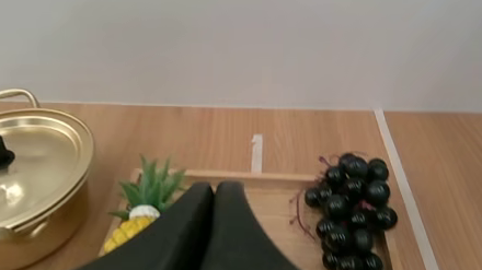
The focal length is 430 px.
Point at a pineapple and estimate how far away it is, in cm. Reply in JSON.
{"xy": [148, 196], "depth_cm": 37.3}
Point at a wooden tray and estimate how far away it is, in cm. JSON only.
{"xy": [273, 192], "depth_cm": 44.7}
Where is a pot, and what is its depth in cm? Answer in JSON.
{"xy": [0, 196], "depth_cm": 35.6}
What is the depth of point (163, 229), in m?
0.08
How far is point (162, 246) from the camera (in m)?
0.07
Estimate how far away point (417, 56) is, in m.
0.54
